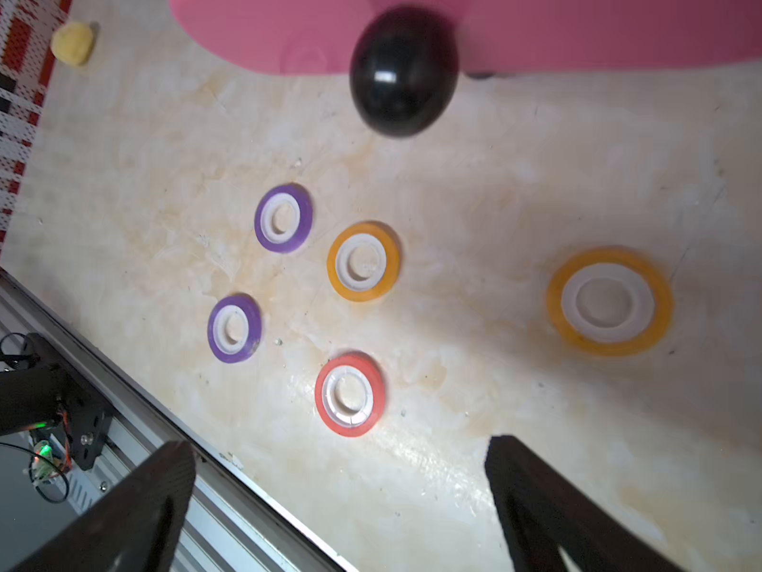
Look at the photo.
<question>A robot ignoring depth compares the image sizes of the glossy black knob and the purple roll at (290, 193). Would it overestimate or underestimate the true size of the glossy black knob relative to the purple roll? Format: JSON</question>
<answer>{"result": "overestimate"}</answer>
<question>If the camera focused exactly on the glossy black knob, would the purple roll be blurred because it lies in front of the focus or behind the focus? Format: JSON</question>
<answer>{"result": "behind the focus"}</answer>
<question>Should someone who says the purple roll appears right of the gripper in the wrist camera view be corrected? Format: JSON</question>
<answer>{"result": "yes"}</answer>
